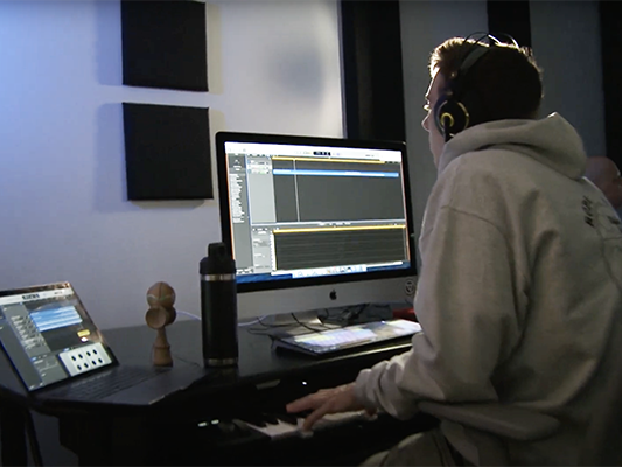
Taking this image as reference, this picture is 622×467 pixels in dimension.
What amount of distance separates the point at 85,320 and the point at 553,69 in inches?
103

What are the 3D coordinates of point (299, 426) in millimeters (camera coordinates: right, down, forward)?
(-23, 375, 1143)

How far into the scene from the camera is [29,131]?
1.71 meters

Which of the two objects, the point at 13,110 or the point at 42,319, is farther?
the point at 13,110

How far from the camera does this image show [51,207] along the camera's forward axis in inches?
68.3

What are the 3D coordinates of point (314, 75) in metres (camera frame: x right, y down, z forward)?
(0.01, -0.62, 2.30)

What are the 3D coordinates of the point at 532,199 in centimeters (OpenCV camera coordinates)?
(36, -6, 95)

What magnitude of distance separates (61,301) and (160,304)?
20 cm

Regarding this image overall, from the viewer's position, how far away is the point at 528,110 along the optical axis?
1.14 m

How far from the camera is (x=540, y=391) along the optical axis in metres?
0.95

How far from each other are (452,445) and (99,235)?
1.25 metres

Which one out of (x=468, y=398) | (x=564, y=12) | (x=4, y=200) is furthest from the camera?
(x=564, y=12)

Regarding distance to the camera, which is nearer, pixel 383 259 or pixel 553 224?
pixel 553 224

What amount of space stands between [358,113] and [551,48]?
1.29 m

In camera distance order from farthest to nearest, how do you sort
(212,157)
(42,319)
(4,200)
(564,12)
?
(564,12) > (212,157) > (4,200) > (42,319)

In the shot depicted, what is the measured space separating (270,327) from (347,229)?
13.6 inches

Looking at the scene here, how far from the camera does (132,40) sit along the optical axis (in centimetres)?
188

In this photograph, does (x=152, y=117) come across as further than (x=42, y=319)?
Yes

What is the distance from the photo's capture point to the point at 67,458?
1.74 meters

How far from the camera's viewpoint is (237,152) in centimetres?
146

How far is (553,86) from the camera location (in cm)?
294

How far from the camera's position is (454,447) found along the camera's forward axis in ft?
3.33

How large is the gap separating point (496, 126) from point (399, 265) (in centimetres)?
71
